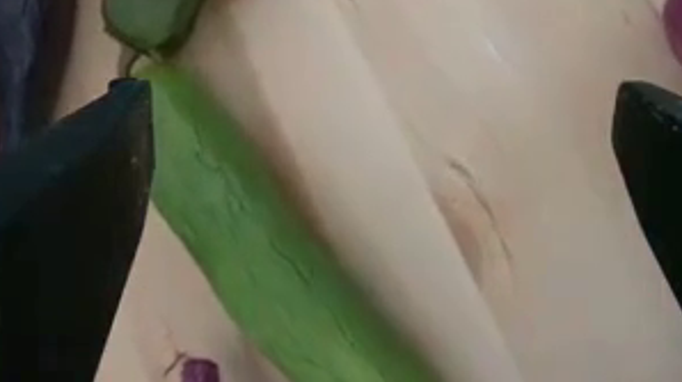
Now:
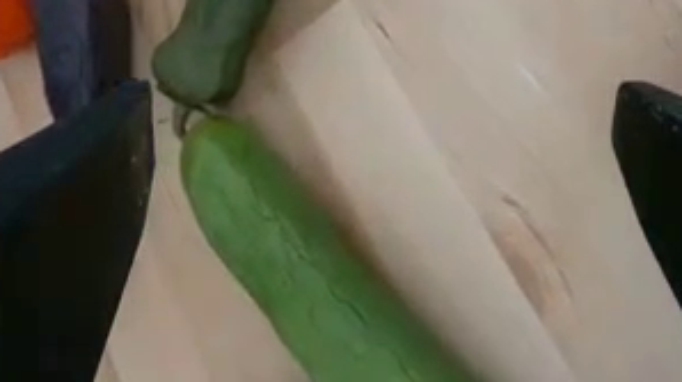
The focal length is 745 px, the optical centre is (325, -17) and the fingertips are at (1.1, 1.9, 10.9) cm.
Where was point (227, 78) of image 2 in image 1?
[179, 25]
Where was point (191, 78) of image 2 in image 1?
[141, 22]
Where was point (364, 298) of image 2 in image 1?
[305, 256]
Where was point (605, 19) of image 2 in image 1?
out of view
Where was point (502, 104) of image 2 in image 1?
[460, 70]
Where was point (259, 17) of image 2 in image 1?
out of view
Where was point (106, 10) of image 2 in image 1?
out of view
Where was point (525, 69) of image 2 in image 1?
[486, 38]
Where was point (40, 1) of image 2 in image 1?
out of view
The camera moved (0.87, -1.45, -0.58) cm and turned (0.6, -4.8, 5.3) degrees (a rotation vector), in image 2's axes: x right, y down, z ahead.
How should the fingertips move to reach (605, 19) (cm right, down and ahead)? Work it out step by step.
Match in image 1: out of view, so can't triangulate
Depth ≈ 24.0 cm
Right of the camera = (x − centre x) × depth / focal length = (605 − 325) × 24.0 / 745 = 9.0 cm
Down from the camera = (y − centre y) × depth / focal length = (19 − (-17)) × 24.0 / 745 = 1.2 cm
Offset = (right, down, depth) − fingertips = (9.0, 1.2, 24.0) − (1.1, 1.9, 10.9) = (7.9, -0.7, 13.1) cm
Between the fingers? no
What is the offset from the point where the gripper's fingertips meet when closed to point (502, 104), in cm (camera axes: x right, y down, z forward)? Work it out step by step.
Match in image 1: (460, 70)
Lens distortion: small
Corrected for the turn = (460, 70) rotated by (-0.6, 4.8, -5.3) degrees = (534, 64)
Shift in y = 64 − 104 = -40 px
Pixels from centre = 64 − (-17) = 81 px
Depth = (focal length × move down − pixels from centre × move ahead) / shift = (745 × (-1.45) − 81 × (-0.58)) / (-40) = (-1080.25 − (-46.98)) / (-40) = -1033.27 / (-40) = 25.8 cm
Right of the camera = (x − centre x) × depth / focal length = (502 − 325) × 25.8 / 745 = 6.1 cm
Down from the camera = (y − centre y) × depth / focal length = (104 − (-17)) × 25.8 / 745 = 4.2 cm
Offset = (right, down, depth) − fingertips = (6.1, 4.2, 25.8) − (1.1, 1.9, 10.9) = (5.0, 2.3, 14.9) cm
Between the fingers? no
